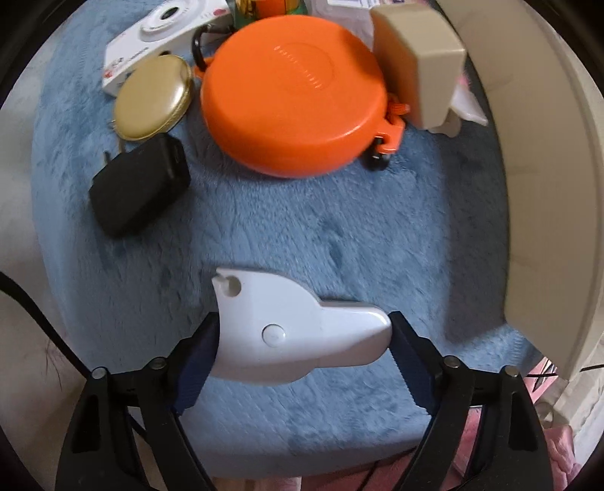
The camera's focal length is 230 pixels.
Locate the black charger and estimate the distance from the camera (centimetres). (Use 'absent' if it's out of view.) (140, 185), 7.7 cm
Do you see a blue plush mat anywhere? Write 1 for yes and 0 for no. 1
Work out how far point (381, 268) is from the camera's viewpoint. Answer in centimetres. Digits only. 10.3
Locate the gold oval tin and estimate the distance from the camera (centimetres). (Use 'absent' if it's out of view.) (153, 98), 7.6 cm
